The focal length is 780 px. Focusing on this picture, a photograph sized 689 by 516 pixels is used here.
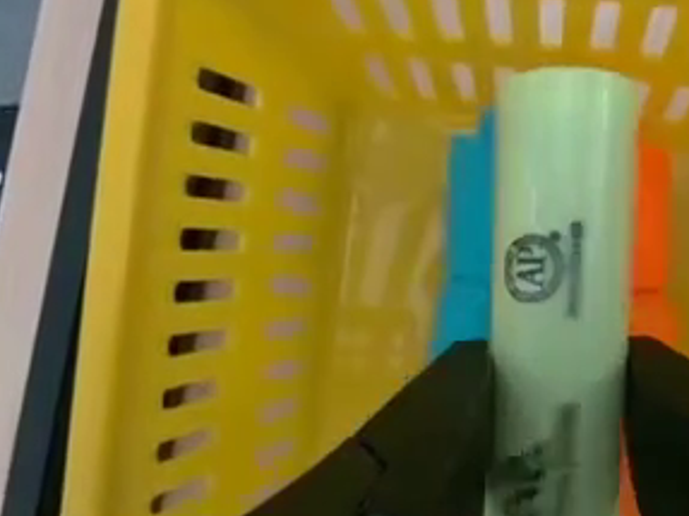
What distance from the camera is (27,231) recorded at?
0.164 metres

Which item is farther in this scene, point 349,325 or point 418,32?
point 349,325

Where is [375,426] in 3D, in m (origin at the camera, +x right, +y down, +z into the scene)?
(0.003, 0.017, 0.078)

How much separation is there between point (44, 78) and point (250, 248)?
0.219ft

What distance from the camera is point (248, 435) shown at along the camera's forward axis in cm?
12.8

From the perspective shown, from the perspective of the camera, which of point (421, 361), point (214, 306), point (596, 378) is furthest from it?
point (421, 361)

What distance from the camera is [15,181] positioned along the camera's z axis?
0.165m

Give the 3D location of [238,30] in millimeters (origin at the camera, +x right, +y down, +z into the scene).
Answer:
(-14, -31, 109)

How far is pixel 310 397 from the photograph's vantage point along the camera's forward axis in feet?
0.470

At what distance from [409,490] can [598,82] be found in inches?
2.15

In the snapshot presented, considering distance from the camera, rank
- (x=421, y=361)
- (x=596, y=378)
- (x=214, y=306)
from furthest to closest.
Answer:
(x=421, y=361)
(x=214, y=306)
(x=596, y=378)

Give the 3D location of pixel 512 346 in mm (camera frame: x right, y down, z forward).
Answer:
(21, 11, 94)

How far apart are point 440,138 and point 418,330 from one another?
0.114 ft

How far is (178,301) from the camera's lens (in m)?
0.109

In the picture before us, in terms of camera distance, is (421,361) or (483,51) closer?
(483,51)

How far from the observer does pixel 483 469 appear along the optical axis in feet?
0.290

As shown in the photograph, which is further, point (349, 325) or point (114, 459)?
point (349, 325)

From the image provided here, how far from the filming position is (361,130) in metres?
0.143

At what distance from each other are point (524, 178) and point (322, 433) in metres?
0.071

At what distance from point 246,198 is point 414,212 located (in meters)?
0.035

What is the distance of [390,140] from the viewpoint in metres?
0.142

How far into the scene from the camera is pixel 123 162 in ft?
0.316

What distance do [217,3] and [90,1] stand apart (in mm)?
64
